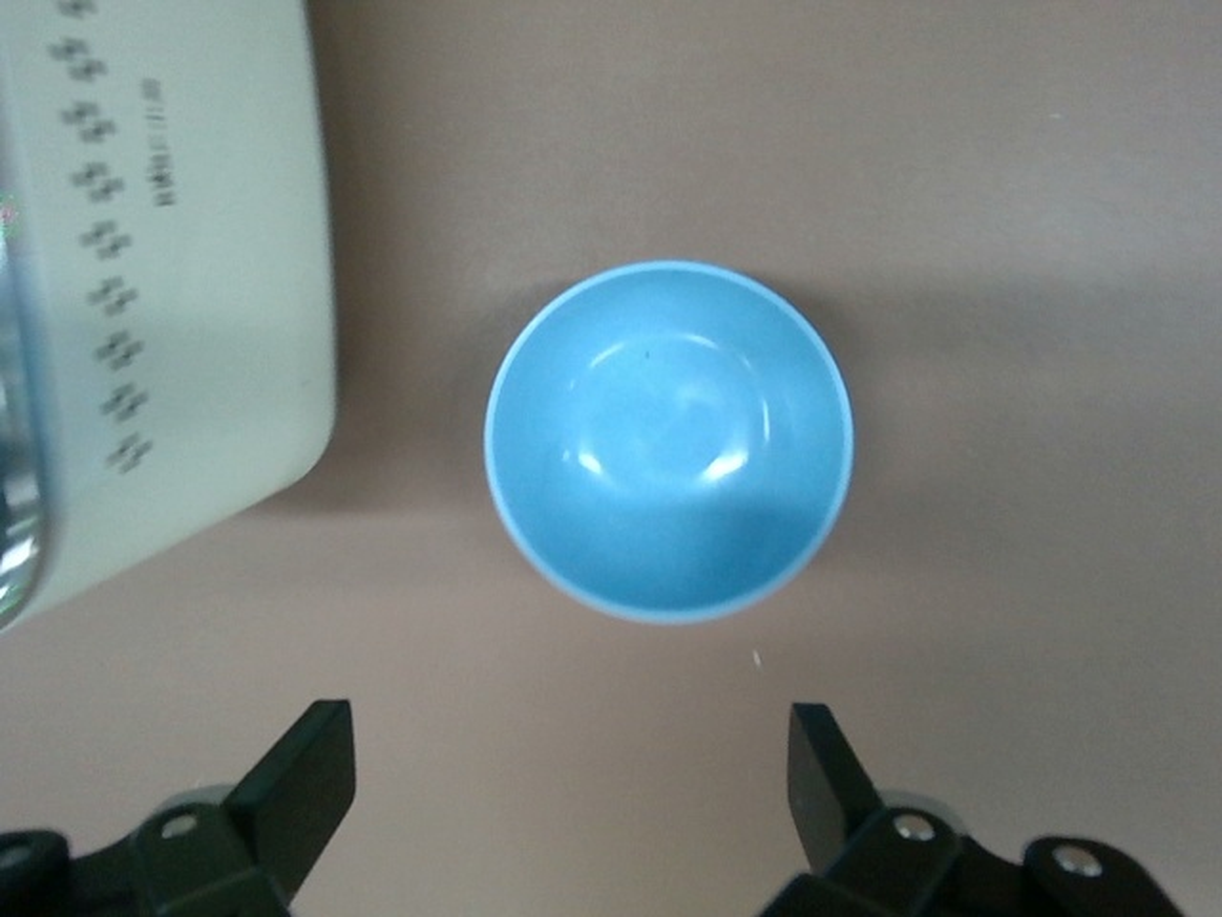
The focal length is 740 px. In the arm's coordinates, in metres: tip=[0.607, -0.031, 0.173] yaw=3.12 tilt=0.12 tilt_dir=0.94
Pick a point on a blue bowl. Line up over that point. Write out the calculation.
Blue bowl: pixel (669, 430)
Going straight down, the gripper lands at: (617, 548)
Gap right in the image ≈ 0.022 m
Gap up in the image ≈ 0.046 m
Image right, in the arm's axes = (cos(yaw), sin(yaw)) = (cos(3.12), sin(3.12)) = (-1.000, 0.022)
Image up, in the arm's axes = (-sin(yaw), cos(yaw)) = (-0.022, -1.000)
Move = gap right × image right + gap up × image up = 0.022 × (-1.000, 0.022) + 0.046 × (-0.022, -1.000) = (-0.023, -0.046) m
Target = tip + move = (0.607, -0.031) + (-0.023, -0.046) = (0.584, -0.077) m
Length of the move = √((-0.023)² + (-0.046)²) = 0.051 m
Lined up before moving (within 0.02 m)? 0.051 ≥ 0.02, so no
